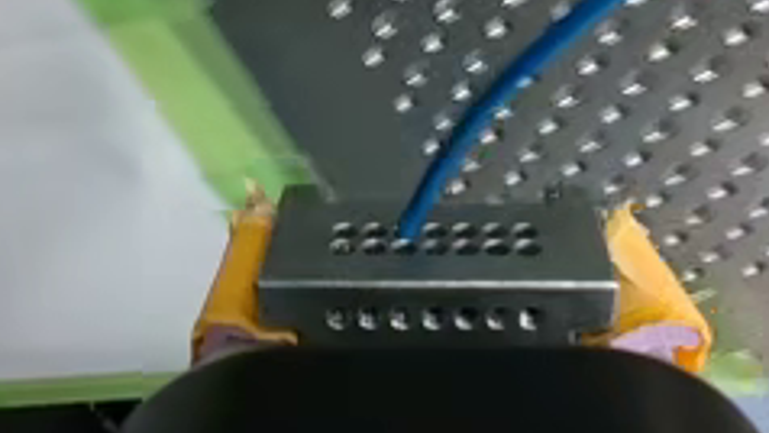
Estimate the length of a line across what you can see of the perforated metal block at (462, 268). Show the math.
Actual size: about 4.0 cm
Endpoints: (263, 263), (616, 272)
Size in the image = sqrt((616 - 263)^2 + (272 - 263)^2) = 353 px
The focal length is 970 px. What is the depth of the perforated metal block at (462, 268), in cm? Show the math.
Distance from the camera = focal length * actual size / size in the image = 970 * 4.0 / 353 = 11.0 cm
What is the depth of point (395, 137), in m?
0.312
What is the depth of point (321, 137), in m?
0.319
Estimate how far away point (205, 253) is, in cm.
38.5
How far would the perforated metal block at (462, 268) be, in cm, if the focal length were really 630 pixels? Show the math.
Distance from the camera = focal length * actual size / size in the image = 630 * 4.0 / 353 = 7.1 cm
